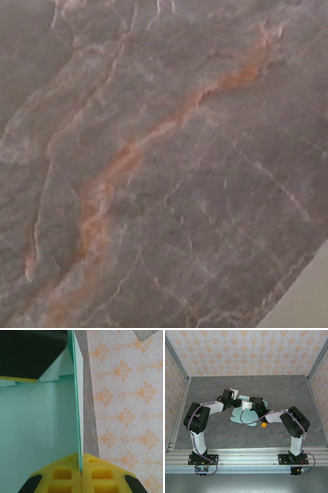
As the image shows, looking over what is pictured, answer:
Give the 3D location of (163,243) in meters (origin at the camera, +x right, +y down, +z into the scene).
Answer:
(0.000, 0.020, 0.140)

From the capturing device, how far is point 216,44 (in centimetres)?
16.3

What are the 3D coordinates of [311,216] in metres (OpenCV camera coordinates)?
(0.041, 0.015, 0.145)

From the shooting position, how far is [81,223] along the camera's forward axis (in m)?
0.141

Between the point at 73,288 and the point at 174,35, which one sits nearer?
the point at 73,288

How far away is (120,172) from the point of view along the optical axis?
0.146 meters

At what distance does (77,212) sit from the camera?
14.2 cm

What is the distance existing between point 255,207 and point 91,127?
4.9cm

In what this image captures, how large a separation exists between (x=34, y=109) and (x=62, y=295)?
0.163 ft

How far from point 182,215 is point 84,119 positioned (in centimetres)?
3.7

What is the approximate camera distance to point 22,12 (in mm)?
162

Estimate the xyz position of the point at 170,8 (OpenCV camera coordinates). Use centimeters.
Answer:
(0.2, -4.6, 16.6)

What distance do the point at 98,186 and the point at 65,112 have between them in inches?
0.89

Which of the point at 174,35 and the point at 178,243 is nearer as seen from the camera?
the point at 178,243

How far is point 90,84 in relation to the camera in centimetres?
15.5

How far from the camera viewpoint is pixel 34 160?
0.479 feet

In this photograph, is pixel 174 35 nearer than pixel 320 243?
No

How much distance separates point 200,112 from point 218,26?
3.0 cm

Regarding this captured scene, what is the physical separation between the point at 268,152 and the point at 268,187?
0.035 ft

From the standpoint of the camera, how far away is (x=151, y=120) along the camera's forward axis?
0.153m

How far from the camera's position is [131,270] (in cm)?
13.7
